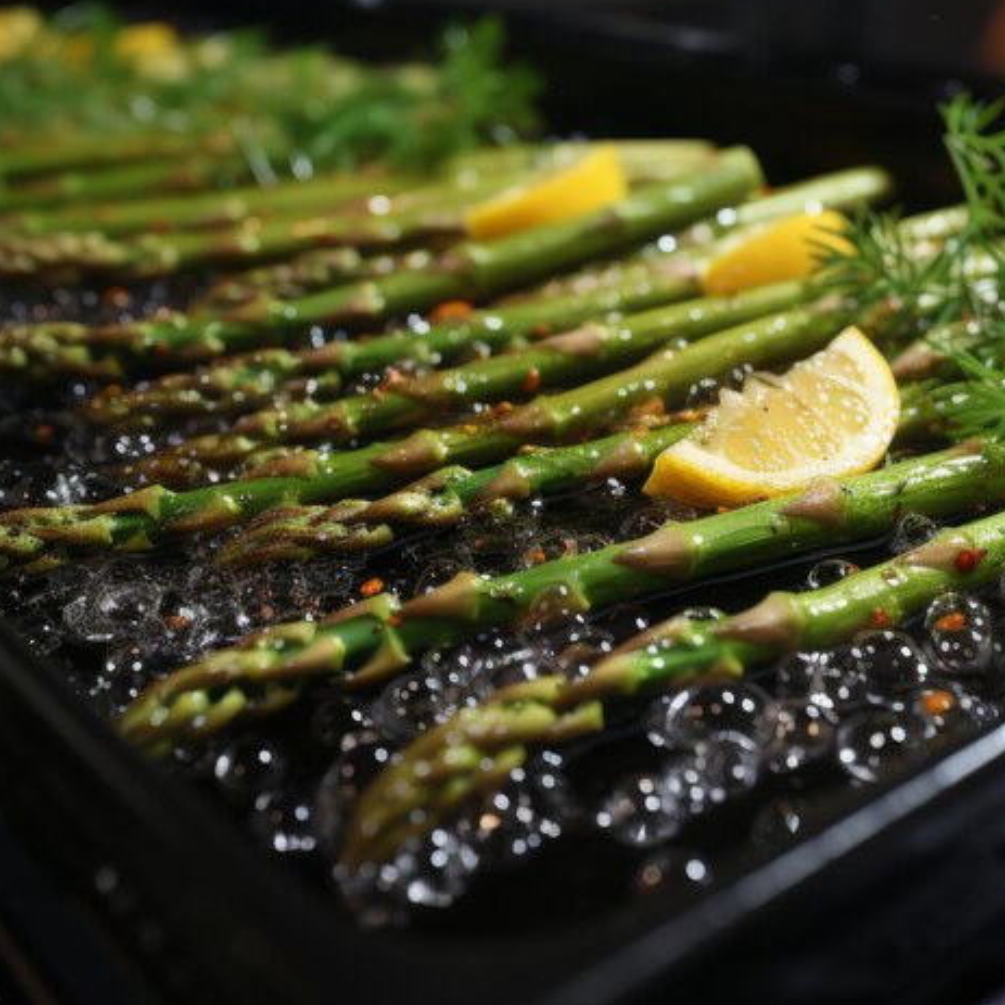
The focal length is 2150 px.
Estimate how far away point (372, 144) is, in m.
0.567
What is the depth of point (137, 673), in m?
0.334
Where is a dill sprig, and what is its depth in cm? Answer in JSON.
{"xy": [988, 237], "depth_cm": 41.9}
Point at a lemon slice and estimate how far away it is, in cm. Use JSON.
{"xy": [786, 430], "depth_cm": 37.1}
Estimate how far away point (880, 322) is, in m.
0.416
